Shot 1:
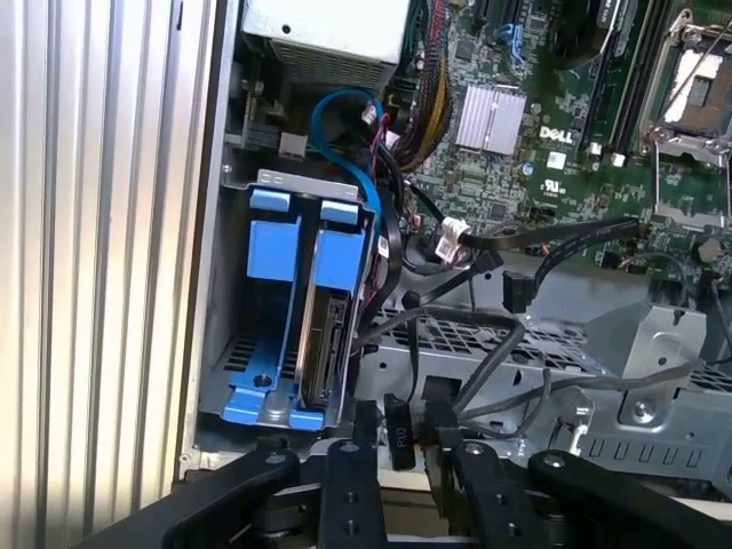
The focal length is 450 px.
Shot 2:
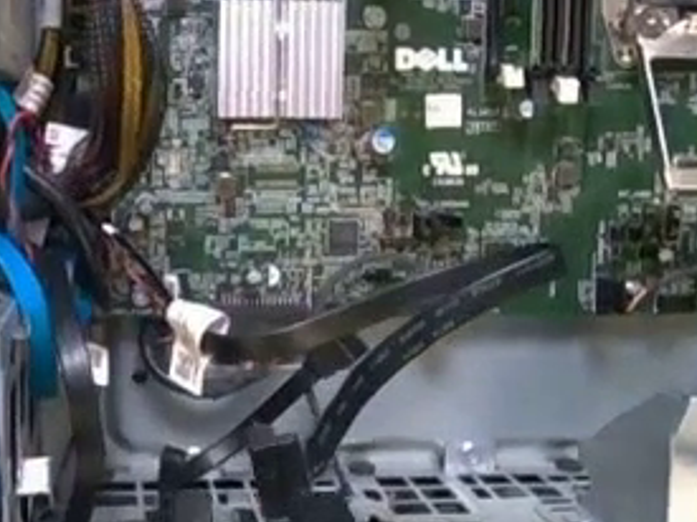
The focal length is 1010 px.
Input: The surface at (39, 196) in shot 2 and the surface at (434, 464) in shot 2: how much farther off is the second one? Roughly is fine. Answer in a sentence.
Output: The surface at (434, 464) in shot 2 sits 14 centimeters further back.
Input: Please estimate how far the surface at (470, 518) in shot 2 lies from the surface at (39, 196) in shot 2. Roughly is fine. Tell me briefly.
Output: Close to 18 centimeters.
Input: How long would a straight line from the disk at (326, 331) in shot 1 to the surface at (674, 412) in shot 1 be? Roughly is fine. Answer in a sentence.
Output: It's about 25 centimeters.
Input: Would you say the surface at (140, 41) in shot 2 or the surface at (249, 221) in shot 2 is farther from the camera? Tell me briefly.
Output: The surface at (249, 221) in shot 2, by depth.
